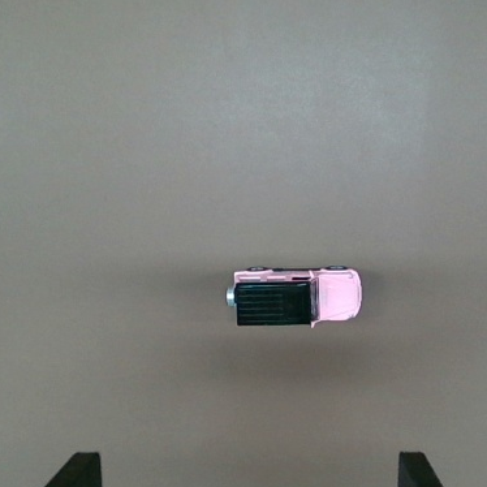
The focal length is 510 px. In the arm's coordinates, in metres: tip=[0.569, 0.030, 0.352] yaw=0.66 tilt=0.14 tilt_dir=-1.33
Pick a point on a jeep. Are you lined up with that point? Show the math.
Jeep: pixel (293, 298)
Where the gripper would land: (292, 257)
Error right in the picture ~ 0.003 m
Error up in the picture ~ -0.029 m
Picture right, in the arm's axes = (cos(yaw), sin(yaw)) = (cos(0.66), sin(0.66)) = (0.790, 0.613)
Picture up, in the arm's axes = (-sin(yaw), cos(yaw)) = (-0.613, 0.790)
Move = error right * picture right + error up * picture up = 0.003 * (0.790, 0.613) + (-0.029) * (-0.613, 0.790) = (0.020, -0.021) m
New position = tip + move = (0.569, 0.030) + (0.020, -0.021) = (0.589, 0.009) m
Distance to move = sqrt(0.020**2 + (-0.021)**2) = 0.029 m
Lined up (within 0.02 m)? 0.029 >= 0.02, so no
